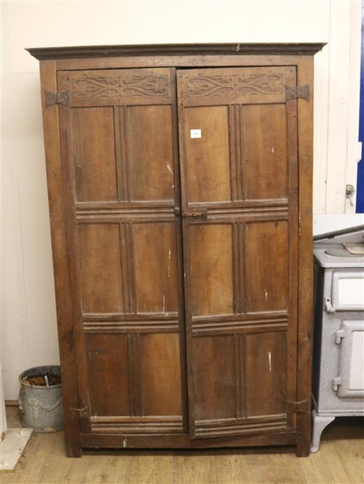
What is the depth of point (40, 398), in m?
3.10
